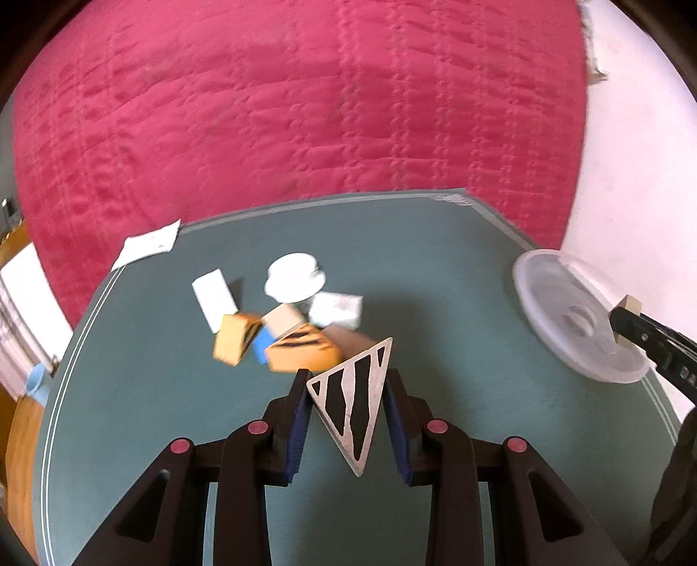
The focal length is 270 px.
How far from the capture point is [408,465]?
63 millimetres

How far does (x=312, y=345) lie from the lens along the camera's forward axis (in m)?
0.201

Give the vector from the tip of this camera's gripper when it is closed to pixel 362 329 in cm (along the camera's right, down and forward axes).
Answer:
(1.3, -1.2, 12.2)

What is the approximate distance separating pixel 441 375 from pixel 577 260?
30.8 centimetres

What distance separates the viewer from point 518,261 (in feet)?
0.912

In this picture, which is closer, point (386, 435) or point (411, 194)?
point (386, 435)

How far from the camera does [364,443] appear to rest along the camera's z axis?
8.7cm

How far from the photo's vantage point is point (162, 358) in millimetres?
225

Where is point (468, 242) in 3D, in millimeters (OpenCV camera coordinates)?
(182, -97, 377)

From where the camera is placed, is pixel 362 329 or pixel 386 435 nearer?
pixel 386 435

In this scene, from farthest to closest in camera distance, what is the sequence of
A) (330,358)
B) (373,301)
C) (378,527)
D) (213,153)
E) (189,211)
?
(189,211)
(213,153)
(373,301)
(330,358)
(378,527)

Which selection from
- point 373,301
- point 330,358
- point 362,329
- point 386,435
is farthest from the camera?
point 373,301

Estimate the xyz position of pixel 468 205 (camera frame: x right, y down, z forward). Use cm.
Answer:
(24.6, -20.8, 49.2)

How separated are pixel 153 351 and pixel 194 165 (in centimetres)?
38.1

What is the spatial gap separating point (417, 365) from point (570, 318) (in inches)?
8.71

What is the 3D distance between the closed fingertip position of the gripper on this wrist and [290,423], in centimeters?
5.7

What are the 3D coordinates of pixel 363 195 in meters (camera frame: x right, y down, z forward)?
(0.028, -0.222, 0.512)

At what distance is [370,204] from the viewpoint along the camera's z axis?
0.477m

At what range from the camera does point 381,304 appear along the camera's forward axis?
278mm

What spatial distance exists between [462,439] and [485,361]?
17.6 centimetres

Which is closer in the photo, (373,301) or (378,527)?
(378,527)

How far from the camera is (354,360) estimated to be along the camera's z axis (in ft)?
0.352

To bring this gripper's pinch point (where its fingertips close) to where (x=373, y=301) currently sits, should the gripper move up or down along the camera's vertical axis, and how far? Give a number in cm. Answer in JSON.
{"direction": "up", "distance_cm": 3.8}

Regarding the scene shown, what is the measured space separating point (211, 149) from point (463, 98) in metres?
0.535

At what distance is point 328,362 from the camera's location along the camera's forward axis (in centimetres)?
20.3

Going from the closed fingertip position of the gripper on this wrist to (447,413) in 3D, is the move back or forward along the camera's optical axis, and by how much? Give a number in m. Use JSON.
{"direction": "forward", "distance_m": 0.054}

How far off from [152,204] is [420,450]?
615mm
